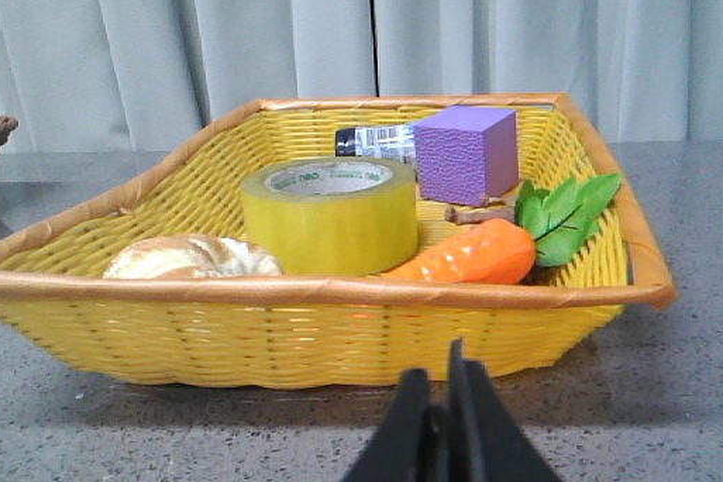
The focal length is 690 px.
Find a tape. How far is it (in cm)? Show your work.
Pixel: (333, 216)
Edges: (244, 215), (415, 215)
Size in the image = 415 - 244 = 171 px
Actual size ~ 10.3 cm
Distance = focal length * actual size / size in the image = 690 * 10.3 / 171 = 41.6 cm
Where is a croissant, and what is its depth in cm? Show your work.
Pixel: (196, 255)
Edges: (116, 256), (274, 256)
Size in the image = 274 - 116 = 158 px
Actual size ~ 8.1 cm
Distance = focal length * actual size / size in the image = 690 * 8.1 / 158 = 35.4 cm
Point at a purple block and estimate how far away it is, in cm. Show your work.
Pixel: (468, 164)
Edges: (416, 155), (517, 155)
Size in the image = 517 - 416 = 101 px
Actual size ~ 8.0 cm
Distance = focal length * actual size / size in the image = 690 * 8.0 / 101 = 54.7 cm
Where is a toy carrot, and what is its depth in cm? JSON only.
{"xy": [550, 224], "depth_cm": 37.0}
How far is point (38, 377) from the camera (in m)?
0.34
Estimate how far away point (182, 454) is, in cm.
27.9
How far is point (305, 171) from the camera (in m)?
0.47
